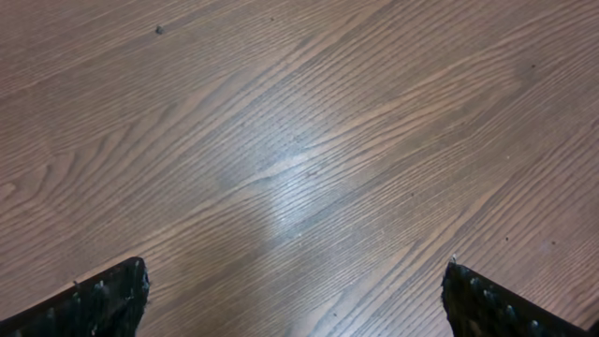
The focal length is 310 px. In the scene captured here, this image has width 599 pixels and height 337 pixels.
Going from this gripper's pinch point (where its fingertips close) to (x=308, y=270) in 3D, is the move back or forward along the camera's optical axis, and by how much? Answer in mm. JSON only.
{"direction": "forward", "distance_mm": 247}

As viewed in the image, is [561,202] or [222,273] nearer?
[222,273]

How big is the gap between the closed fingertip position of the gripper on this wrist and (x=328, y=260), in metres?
0.263

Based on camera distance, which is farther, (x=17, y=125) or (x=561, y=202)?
(x=561, y=202)

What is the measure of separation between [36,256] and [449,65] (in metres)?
0.532

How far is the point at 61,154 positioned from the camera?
1.076ft

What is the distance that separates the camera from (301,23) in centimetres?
38.5

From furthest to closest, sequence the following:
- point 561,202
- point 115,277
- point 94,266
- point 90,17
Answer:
1. point 561,202
2. point 90,17
3. point 94,266
4. point 115,277

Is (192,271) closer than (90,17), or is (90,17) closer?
(192,271)

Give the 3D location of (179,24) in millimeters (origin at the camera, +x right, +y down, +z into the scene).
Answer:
(-147, -174, 365)

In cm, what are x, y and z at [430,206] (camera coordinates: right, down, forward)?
(16.0, 4.6, 37.2)

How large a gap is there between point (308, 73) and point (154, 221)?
0.811 ft

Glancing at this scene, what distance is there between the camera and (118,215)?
326mm

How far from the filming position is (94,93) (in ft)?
1.121

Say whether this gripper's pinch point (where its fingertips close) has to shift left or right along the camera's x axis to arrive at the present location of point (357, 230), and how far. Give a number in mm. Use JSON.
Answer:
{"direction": "right", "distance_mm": 68}

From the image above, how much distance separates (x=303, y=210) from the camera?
1.153ft

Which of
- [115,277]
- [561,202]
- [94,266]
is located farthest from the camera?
[561,202]

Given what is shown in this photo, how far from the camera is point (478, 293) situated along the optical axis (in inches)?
3.08

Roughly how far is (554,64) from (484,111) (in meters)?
0.137

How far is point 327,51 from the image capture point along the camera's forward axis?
1.259 ft

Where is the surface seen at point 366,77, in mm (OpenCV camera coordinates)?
(83, -116, 385)

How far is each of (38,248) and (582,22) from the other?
753mm

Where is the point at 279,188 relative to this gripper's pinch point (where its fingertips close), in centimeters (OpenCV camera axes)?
(-2.4, -1.1, 25.6)

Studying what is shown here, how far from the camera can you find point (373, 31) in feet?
1.300

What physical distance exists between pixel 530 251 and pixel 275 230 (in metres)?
0.322

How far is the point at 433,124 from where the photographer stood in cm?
38.7

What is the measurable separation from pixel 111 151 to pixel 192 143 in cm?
8.7
